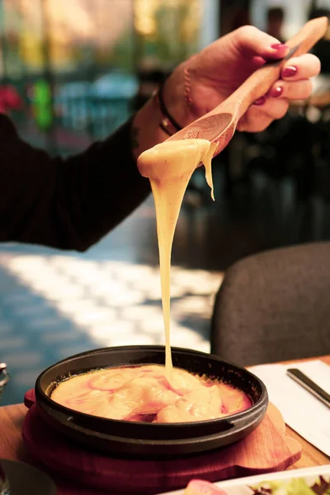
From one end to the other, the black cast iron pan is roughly 165 millimetres.
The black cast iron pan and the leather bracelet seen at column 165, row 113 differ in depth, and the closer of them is the black cast iron pan.
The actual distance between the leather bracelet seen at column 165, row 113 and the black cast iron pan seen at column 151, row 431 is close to 441 millimetres.
